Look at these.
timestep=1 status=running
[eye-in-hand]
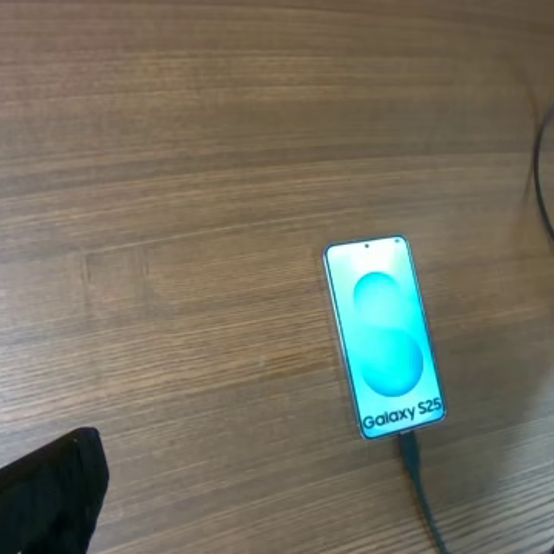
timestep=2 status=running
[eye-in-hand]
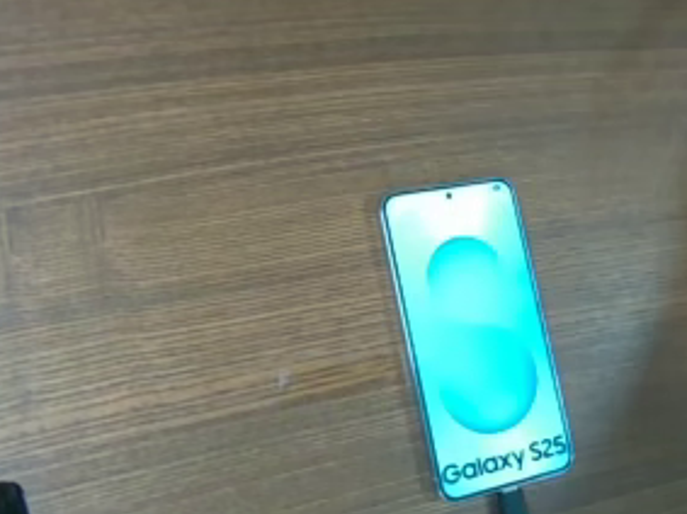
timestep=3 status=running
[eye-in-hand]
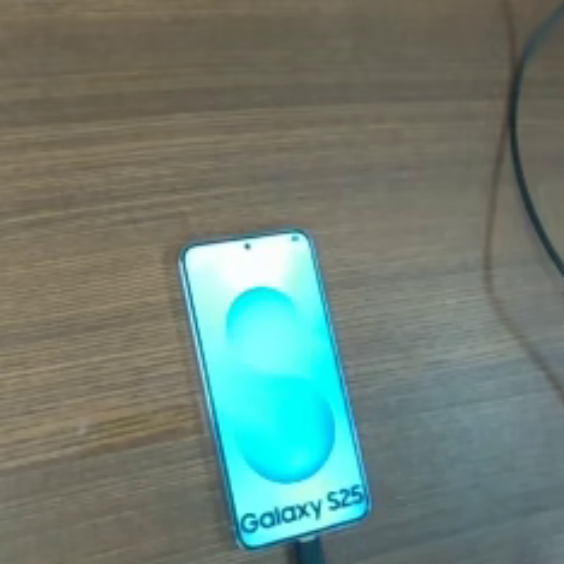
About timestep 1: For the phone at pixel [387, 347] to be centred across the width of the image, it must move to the left.
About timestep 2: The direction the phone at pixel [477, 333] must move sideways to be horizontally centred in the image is left.
